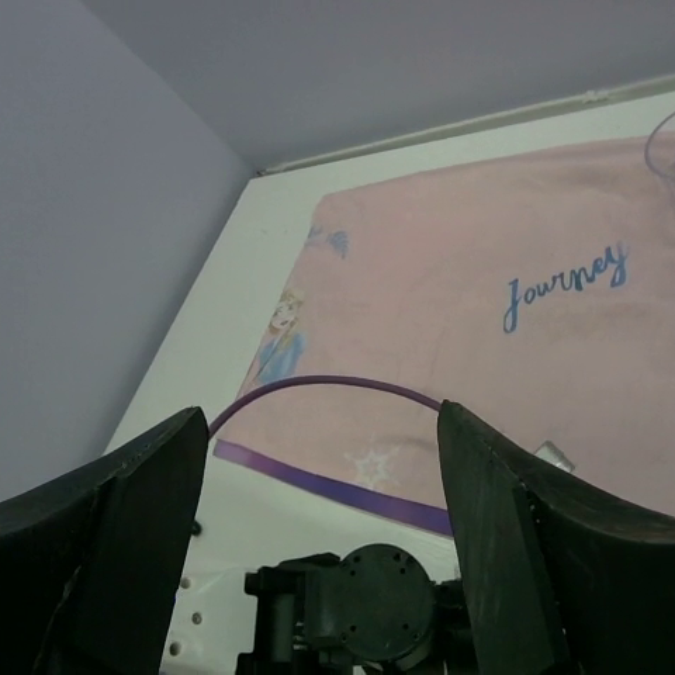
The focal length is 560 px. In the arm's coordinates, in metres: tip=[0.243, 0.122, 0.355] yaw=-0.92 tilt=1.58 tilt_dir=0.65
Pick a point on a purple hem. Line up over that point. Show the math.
Purple hem: at (415, 513)
Where the gripper would land: (623, 641)
Error right in the picture ≈ -0.139 m
Error up in the picture ≈ 0.120 m
Picture right, in the arm's axes = (cos(yaw), sin(yaw)) = (cos(-0.92), sin(-0.92)) = (0.606, -0.796)
Picture up, in the arm's axes = (-sin(yaw), cos(yaw)) = (0.796, 0.606)
Move = error right × picture right + error up × picture up = -0.139 × (0.606, -0.796) + 0.120 × (0.796, 0.606) = (0.011, 0.183) m
New position = tip + move = (0.243, 0.122) + (0.011, 0.183) = (0.254, 0.305) m
Distance to move = √(0.011² + 0.183²) = 0.183 m
Lined up before moving (within 0.02 m)? 0.183 ≥ 0.02, so no
